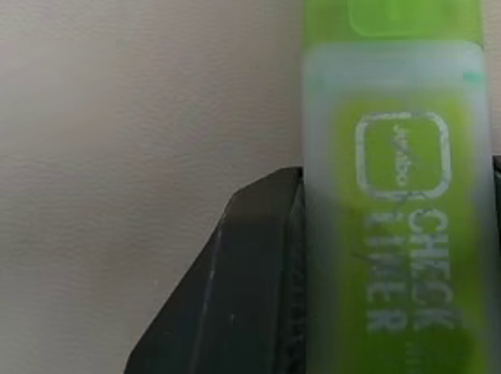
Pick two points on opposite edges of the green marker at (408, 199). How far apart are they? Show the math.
Actual size: about 2.2 cm
Edges: (307, 201), (493, 199)
Apparent size = sqrt((493 - 307)^2 + (201 - 199)^2) = 186 px
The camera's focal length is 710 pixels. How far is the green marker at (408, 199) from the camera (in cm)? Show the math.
Distance = focal length * actual size / apparent size = 710 * 2.2 / 186 = 8.4 cm
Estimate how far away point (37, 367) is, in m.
0.094
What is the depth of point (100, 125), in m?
0.105
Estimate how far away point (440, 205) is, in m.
0.083
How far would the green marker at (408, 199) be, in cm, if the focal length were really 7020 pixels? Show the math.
Distance = focal length * actual size / apparent size = 7020 * 2.2 / 186 = 83.0 cm
